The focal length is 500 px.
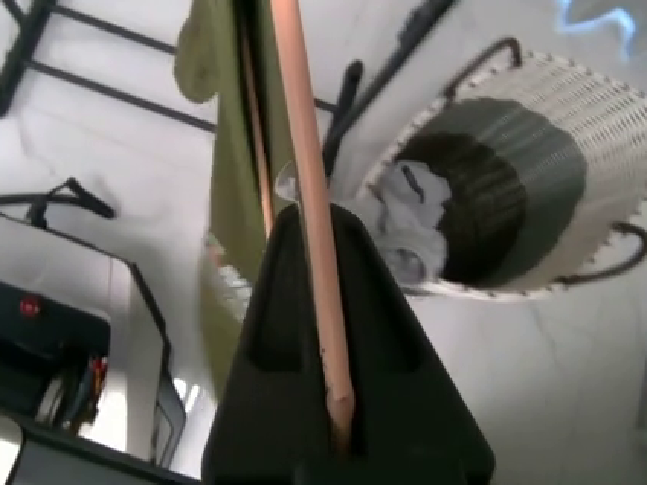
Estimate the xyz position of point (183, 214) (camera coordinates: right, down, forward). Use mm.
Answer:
(-311, -63, 1071)

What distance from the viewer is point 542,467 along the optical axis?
119.3cm

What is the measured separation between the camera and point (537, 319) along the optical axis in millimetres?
1235

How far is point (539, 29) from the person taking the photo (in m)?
1.315

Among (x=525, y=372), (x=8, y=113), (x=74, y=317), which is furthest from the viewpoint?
(x=525, y=372)

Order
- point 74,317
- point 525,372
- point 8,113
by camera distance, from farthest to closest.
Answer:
point 525,372
point 8,113
point 74,317

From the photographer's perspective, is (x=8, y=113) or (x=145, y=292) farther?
(x=8, y=113)

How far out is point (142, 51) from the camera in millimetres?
1078

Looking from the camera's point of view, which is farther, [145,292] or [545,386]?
[545,386]

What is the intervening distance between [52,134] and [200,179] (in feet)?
1.103

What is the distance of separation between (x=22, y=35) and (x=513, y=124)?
102.9 cm

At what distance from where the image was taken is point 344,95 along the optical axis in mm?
1147

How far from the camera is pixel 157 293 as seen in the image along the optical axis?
1.041 m

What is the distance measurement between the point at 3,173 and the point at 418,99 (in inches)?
37.86

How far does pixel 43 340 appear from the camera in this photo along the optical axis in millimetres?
778

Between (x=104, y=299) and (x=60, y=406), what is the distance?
19.8 cm

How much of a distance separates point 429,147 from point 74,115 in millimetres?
788

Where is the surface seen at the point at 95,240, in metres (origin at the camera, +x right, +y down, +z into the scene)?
(-0.492, -0.005, 1.019)

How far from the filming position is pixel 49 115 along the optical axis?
102.1cm

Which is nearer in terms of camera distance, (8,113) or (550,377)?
(8,113)

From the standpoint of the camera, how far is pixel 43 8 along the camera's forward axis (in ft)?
3.331

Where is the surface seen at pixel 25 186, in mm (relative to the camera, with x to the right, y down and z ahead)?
(-640, -119, 994)

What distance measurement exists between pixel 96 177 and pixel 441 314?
2.753 feet
